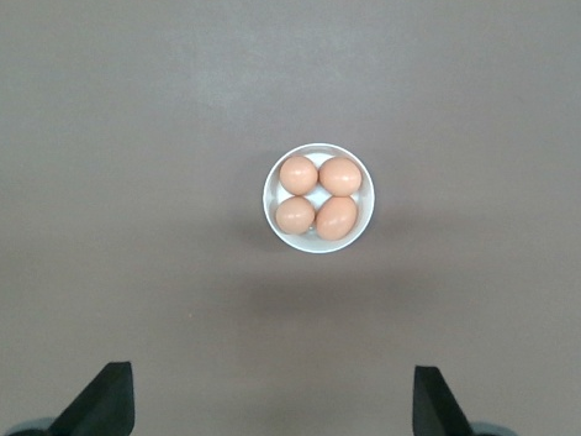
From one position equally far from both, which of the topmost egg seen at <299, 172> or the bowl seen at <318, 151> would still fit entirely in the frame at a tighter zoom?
the topmost egg

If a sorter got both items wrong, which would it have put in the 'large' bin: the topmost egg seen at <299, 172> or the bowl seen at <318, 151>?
the topmost egg

